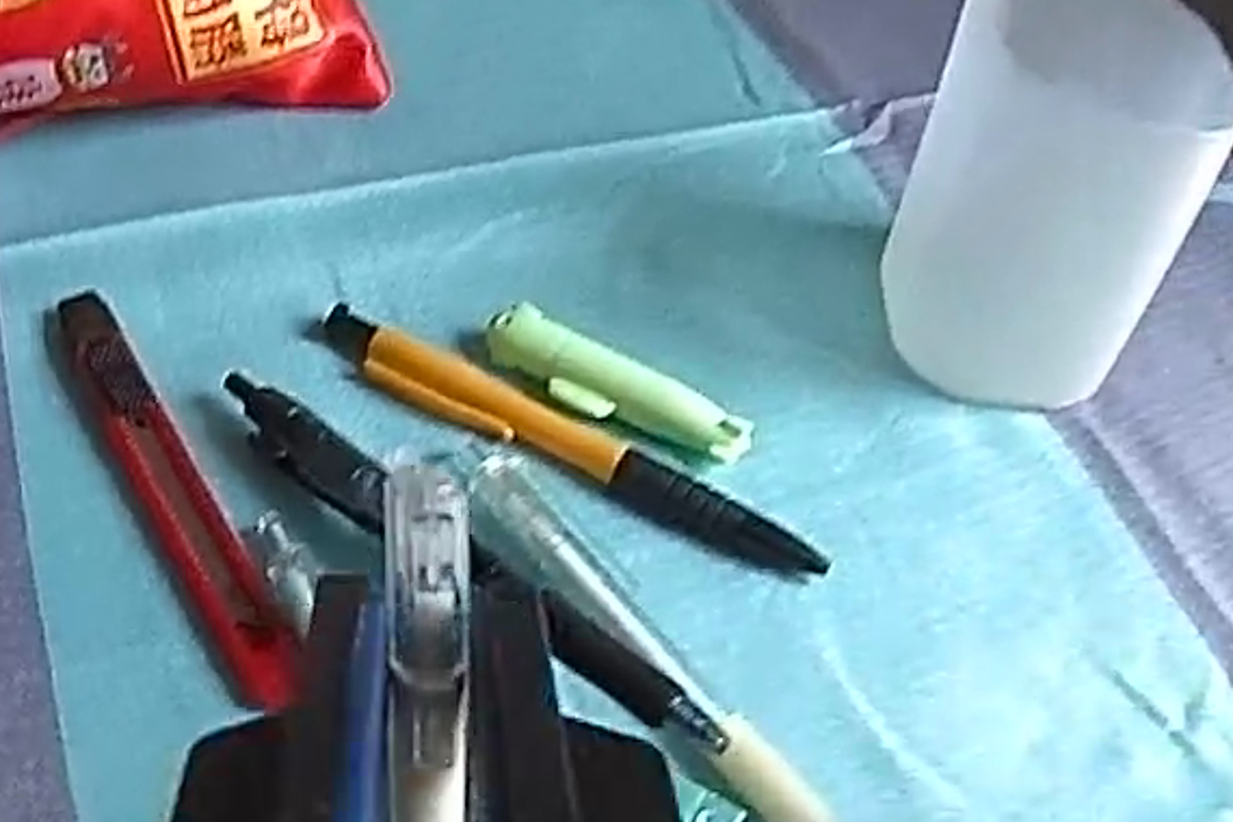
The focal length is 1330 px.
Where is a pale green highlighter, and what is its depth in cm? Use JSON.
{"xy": [526, 342], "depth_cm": 31.4}
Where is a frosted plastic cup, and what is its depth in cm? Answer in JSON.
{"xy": [1091, 109], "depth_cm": 25.6}
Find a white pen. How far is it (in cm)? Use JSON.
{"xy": [431, 537], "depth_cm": 12.4}
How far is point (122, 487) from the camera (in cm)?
28.7
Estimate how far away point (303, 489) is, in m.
0.29
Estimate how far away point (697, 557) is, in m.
0.28
